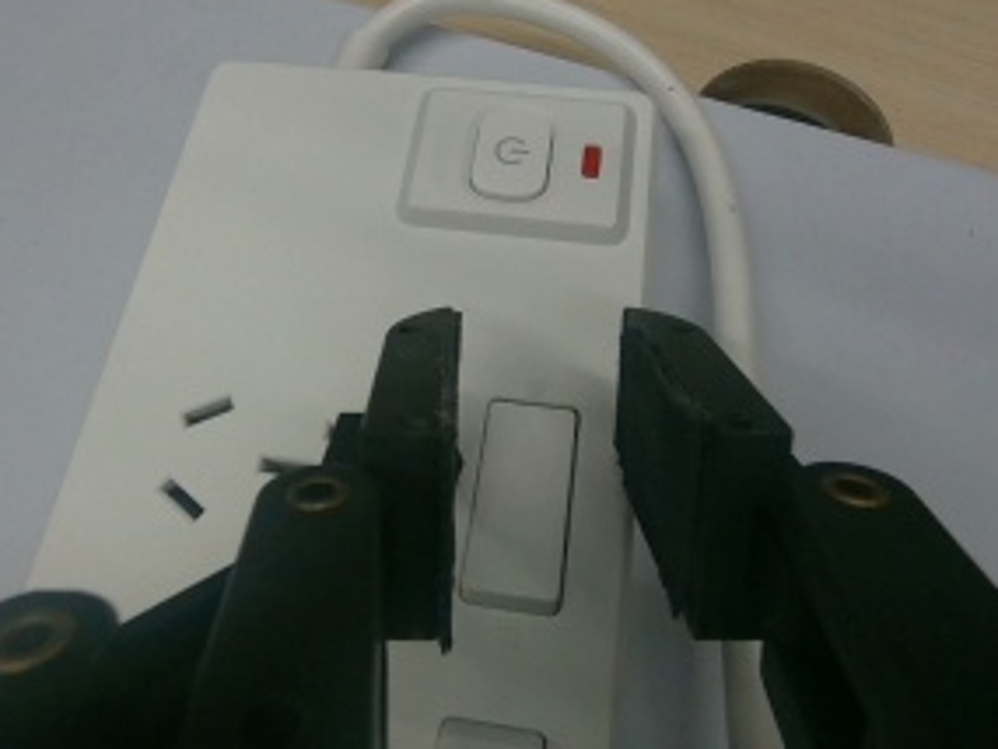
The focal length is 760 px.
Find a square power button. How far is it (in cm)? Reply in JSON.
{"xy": [513, 159], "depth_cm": 13.0}
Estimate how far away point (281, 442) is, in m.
0.115
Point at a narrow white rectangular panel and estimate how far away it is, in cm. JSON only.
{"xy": [516, 502], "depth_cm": 10.9}
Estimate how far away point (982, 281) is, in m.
0.144
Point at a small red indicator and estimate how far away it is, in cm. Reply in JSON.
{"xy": [590, 162], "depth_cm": 12.9}
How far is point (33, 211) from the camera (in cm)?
16.5
